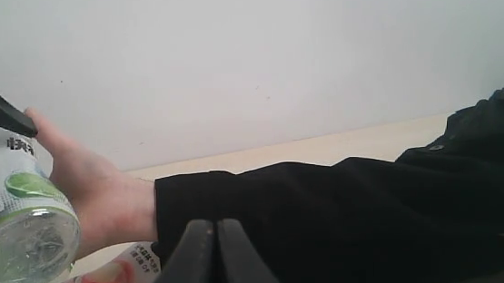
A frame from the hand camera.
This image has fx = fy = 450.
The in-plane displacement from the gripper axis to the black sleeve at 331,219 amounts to 8.4cm to the right and 9.5cm down.
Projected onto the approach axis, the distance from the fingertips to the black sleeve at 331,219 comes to 17.0cm.
